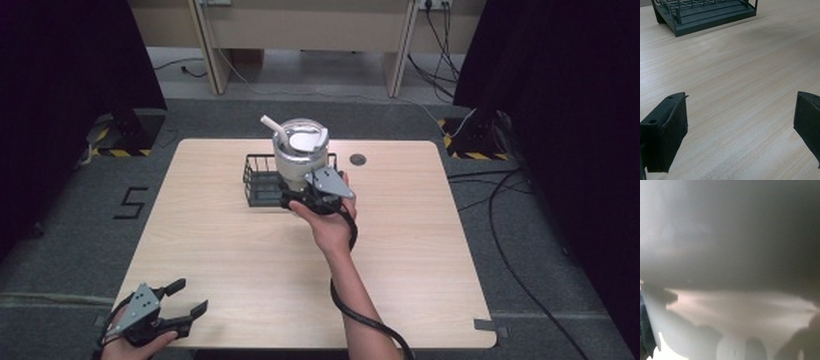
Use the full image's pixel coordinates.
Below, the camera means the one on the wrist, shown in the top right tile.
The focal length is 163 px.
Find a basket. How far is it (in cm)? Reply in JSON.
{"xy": [704, 15], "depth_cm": 35.9}
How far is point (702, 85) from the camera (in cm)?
21.6
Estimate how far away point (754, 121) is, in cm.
17.4
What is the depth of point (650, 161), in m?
0.068
